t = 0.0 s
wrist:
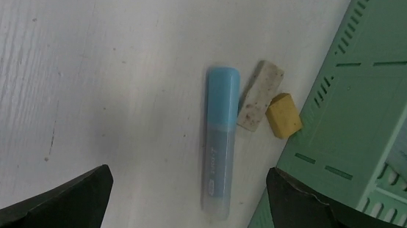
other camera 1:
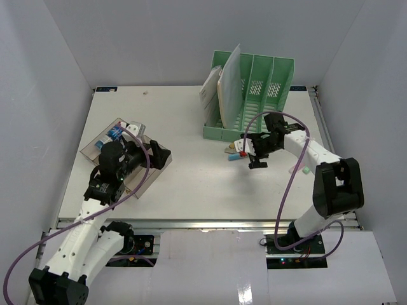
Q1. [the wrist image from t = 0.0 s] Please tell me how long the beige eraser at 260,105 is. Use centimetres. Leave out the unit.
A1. 5.4

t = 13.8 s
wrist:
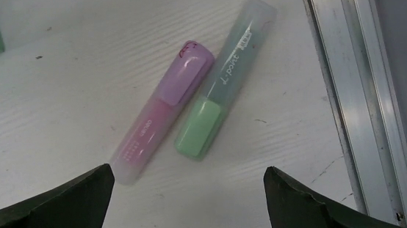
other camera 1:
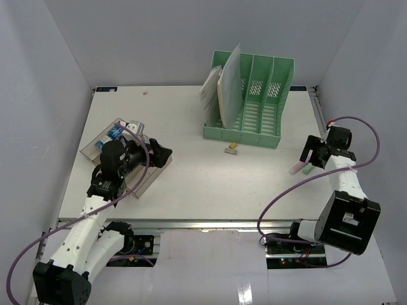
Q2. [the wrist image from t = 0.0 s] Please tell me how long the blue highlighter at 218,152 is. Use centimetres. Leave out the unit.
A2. 11.7

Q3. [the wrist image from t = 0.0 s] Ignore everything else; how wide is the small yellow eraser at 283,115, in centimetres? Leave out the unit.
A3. 2.4

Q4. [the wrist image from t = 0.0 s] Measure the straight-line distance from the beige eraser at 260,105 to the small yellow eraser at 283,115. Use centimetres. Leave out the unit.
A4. 2.3

